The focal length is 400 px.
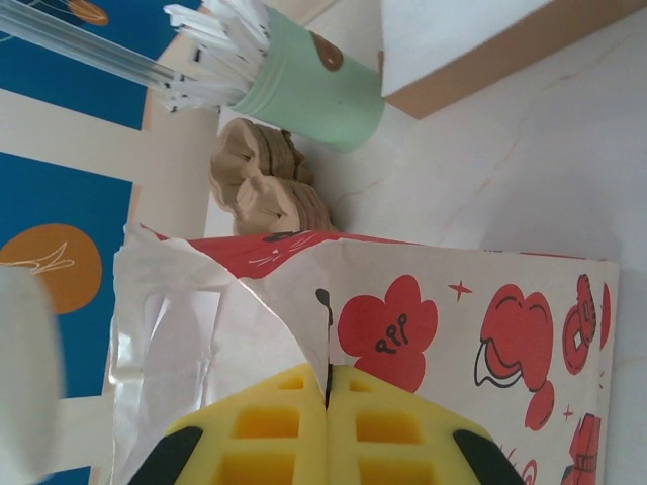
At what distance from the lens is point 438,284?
129mm

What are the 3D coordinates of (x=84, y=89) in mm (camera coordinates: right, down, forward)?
(-450, -291, 746)

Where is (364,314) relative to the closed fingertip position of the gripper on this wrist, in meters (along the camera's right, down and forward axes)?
(0.010, -0.014, 0.014)

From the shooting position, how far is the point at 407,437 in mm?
71

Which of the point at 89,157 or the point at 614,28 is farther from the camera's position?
the point at 89,157

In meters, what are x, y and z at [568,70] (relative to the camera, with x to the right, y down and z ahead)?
(0.191, -0.133, 0.304)

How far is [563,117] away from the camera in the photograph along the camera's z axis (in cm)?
30.2

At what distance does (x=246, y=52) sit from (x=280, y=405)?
0.338 metres

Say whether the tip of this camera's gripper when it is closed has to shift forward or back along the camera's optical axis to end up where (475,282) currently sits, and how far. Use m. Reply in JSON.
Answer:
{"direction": "forward", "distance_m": 0.048}

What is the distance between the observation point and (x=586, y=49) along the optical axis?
29.7 centimetres

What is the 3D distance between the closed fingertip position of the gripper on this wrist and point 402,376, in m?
0.031

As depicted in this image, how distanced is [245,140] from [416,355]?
0.441 m

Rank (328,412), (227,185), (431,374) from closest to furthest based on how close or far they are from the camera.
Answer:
(328,412) < (431,374) < (227,185)

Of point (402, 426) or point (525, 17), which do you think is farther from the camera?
point (525, 17)

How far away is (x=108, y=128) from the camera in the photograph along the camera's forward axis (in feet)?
2.531

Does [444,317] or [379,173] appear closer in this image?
[444,317]

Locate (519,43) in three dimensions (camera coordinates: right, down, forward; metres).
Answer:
(0.153, -0.154, 0.306)

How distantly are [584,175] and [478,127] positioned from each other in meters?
0.104

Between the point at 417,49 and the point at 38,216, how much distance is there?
678mm

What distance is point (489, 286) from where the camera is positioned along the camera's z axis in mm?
147

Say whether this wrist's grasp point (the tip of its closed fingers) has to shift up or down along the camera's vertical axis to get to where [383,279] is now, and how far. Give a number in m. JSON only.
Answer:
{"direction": "up", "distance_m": 0.023}

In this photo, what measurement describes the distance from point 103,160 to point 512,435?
81.8 centimetres

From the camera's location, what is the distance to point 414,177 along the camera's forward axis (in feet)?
1.333

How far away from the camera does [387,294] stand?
11.5 cm

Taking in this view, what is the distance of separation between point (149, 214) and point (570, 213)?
0.750m

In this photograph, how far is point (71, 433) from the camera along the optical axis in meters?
0.698

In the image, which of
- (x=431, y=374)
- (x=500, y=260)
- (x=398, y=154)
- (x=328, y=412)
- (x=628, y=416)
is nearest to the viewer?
(x=328, y=412)
